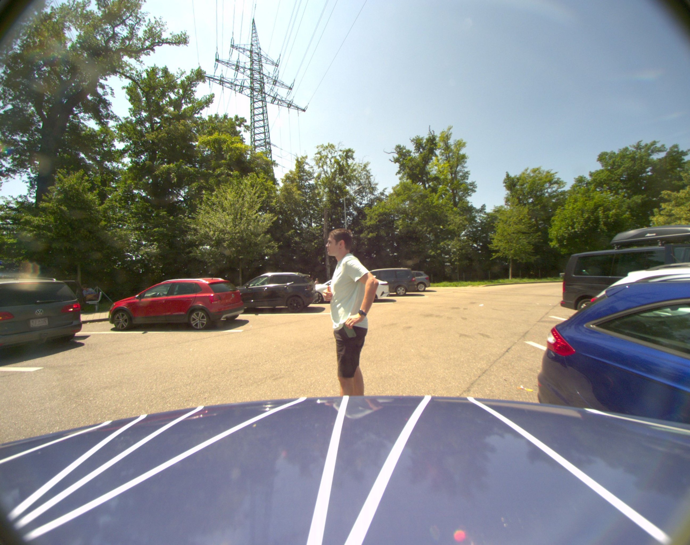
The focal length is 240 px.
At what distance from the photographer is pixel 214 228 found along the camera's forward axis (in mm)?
16488

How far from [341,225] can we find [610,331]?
29.3m

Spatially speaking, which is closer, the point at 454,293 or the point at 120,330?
the point at 120,330

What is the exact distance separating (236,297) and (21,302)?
4372 mm

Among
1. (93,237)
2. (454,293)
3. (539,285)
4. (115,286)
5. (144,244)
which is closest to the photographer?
(93,237)

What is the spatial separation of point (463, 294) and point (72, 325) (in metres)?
17.4

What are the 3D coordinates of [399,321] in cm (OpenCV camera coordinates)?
(174, 151, 796)

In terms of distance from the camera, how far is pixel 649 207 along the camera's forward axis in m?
45.3

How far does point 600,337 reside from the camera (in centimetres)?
158

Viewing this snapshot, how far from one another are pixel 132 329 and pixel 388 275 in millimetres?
11849

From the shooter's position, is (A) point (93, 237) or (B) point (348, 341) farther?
(A) point (93, 237)

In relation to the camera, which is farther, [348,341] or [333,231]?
[333,231]

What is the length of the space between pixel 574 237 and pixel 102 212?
125 feet

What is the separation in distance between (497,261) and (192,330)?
1493 inches

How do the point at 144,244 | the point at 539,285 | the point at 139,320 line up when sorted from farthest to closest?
the point at 144,244
the point at 539,285
the point at 139,320

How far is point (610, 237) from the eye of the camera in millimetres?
22961

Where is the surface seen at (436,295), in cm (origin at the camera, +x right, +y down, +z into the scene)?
(575, 129, 1538)

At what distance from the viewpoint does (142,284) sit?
18.9 metres

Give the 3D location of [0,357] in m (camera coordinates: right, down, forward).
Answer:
(-7.55, 1.79, 5.28)

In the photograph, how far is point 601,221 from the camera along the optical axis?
76.3 feet

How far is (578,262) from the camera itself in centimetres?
685

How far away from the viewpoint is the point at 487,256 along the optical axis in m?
33.9

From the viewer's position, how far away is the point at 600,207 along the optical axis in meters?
24.3
